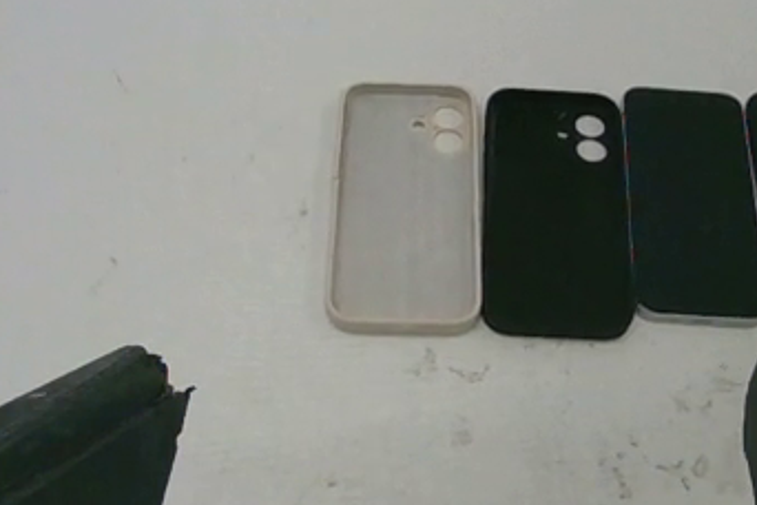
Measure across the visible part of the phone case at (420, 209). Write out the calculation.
Real size ≈ 7.4 cm
Edge pixels: (334, 206), (476, 212)
Size in pixels = √((476 - 334)² + (212 - 206)²) = 142 px
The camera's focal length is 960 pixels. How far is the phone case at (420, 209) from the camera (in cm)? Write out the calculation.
Depth = focal length · real size / size in pixels = 960 · 7.4 / 142 = 50.0 cm
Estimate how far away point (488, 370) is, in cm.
45.9
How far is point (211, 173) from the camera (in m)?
0.505
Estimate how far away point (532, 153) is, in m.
0.524
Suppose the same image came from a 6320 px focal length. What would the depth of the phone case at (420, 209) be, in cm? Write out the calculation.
Depth = focal length · real size / size in pixels = 6320 · 7.4 / 142 = 329.4 cm
